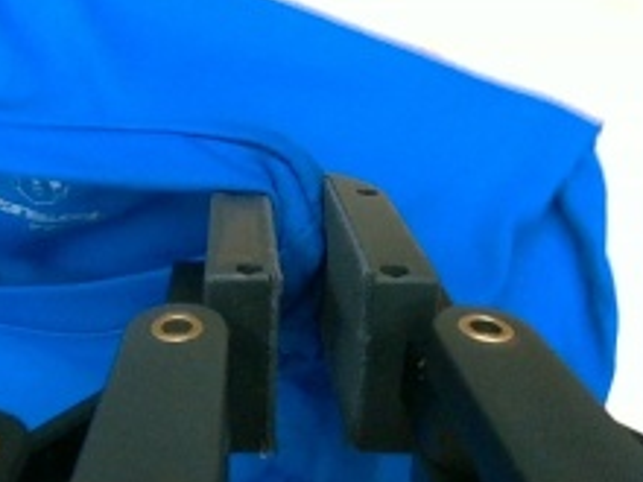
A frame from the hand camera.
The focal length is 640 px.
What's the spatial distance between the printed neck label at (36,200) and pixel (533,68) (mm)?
167
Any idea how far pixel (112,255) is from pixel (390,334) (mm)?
96
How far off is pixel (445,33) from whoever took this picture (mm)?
223
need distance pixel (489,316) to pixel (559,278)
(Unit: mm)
119
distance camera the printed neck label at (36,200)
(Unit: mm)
143
